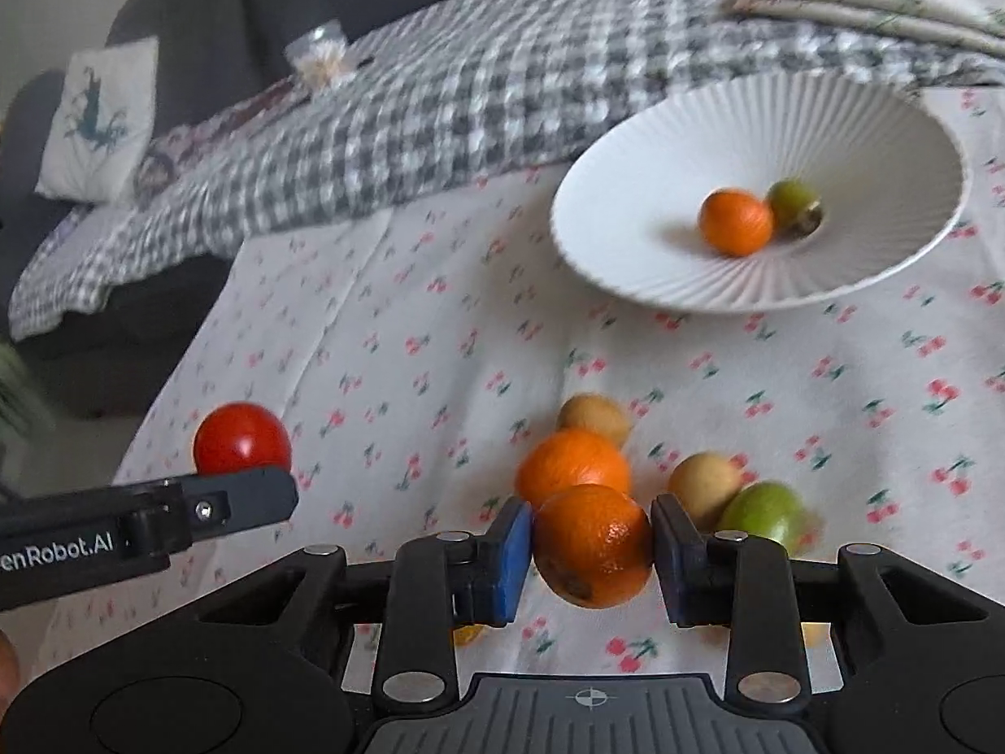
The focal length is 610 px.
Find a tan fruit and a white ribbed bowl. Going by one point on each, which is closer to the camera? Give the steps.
Tan fruit: pixel (589, 412), depth ≈ 24.4 cm
White ribbed bowl: pixel (892, 177), depth ≈ 27.5 cm
Depths: 24.4 < 27.5
Answer: tan fruit
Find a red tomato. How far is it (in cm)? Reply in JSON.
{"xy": [237, 434], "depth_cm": 17.4}
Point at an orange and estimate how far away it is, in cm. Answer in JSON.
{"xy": [589, 533], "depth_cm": 12.2}
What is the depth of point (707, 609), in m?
0.092
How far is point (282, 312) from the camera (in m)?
0.431
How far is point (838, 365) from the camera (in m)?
0.242
